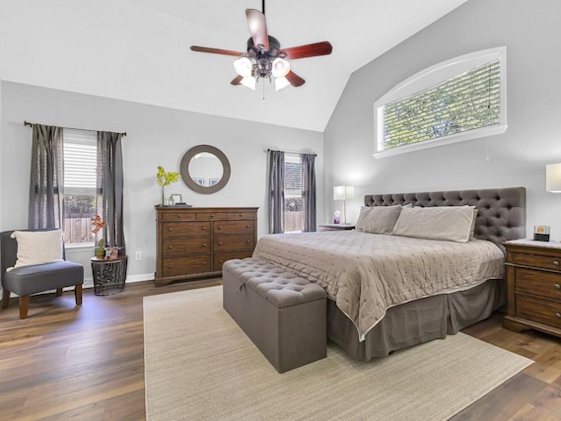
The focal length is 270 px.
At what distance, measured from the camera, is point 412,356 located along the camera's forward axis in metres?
2.05

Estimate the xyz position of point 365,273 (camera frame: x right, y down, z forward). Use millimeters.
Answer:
(595, 439, 1867)

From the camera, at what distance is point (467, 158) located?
3347 millimetres

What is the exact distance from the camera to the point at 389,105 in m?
4.45

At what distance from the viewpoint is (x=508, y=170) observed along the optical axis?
2.96 metres

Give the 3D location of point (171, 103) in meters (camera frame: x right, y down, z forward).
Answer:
(-1.79, -1.77, 4.54)

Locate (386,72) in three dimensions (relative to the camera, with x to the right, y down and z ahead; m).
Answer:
(1.78, -2.29, 4.44)

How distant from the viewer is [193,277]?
438 cm

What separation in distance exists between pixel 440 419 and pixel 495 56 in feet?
12.1

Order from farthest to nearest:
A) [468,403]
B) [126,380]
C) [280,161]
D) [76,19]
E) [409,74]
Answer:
[280,161], [409,74], [76,19], [126,380], [468,403]

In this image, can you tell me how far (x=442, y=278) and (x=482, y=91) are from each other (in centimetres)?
250

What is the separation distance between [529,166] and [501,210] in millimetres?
533

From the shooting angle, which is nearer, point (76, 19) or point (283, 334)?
point (283, 334)

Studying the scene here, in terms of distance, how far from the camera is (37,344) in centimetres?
240

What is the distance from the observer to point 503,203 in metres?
2.90

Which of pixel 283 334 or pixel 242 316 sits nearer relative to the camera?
pixel 283 334

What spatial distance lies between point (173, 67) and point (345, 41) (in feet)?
8.67

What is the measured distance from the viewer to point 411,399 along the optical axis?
5.24ft

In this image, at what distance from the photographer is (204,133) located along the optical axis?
4880 millimetres

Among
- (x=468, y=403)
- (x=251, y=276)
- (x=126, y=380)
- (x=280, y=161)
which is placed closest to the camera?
(x=468, y=403)

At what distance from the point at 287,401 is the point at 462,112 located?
3.78 meters

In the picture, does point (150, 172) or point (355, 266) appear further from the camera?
point (150, 172)

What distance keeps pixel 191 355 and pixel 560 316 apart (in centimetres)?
301
